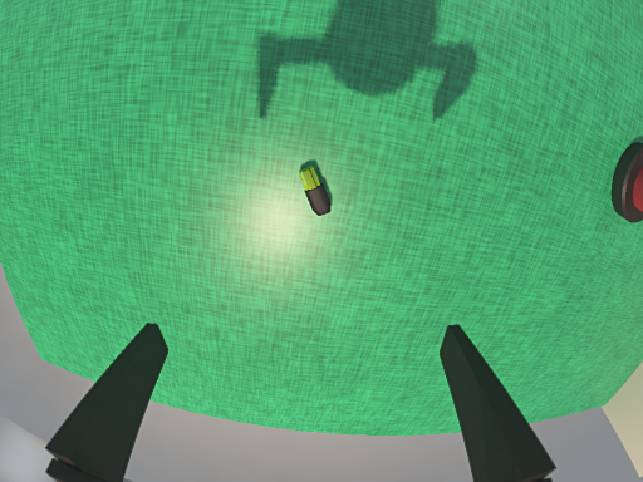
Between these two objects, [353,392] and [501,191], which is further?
[353,392]

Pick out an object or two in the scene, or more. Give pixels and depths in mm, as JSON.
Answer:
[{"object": "plug", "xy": [315, 191], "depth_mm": 230}]

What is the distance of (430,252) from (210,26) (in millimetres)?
256

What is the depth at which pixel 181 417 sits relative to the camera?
71.59 inches

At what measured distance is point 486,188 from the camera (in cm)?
23.9

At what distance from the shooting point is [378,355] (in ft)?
1.069

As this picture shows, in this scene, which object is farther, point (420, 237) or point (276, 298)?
point (276, 298)

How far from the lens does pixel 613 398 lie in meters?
0.440

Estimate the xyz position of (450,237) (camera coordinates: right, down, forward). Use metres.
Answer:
(0.112, -0.003, 0.260)

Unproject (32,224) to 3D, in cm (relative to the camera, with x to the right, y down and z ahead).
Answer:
(-33.0, -1.9, 25.3)

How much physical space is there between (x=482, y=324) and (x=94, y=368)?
1.730 feet

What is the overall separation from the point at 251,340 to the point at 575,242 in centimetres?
36.5

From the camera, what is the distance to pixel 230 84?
204 millimetres

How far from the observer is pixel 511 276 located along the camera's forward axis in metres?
0.280

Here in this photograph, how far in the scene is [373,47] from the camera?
0.192 metres

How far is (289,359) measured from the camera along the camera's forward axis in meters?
0.328

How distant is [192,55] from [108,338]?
0.342 metres

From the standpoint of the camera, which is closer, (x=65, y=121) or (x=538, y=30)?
(x=538, y=30)
